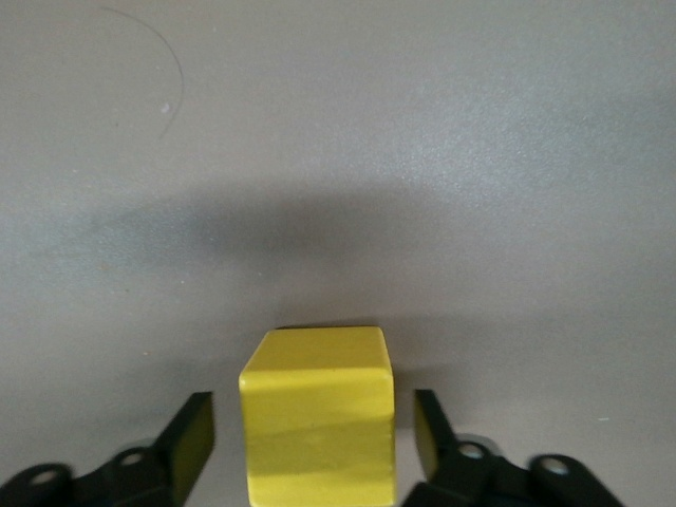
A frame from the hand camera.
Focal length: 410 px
Q1. How far does the yellow block at pixel <315, 386> sit from the gripper fingertips? Tell me briefly.
A1. About 0.042 meters.

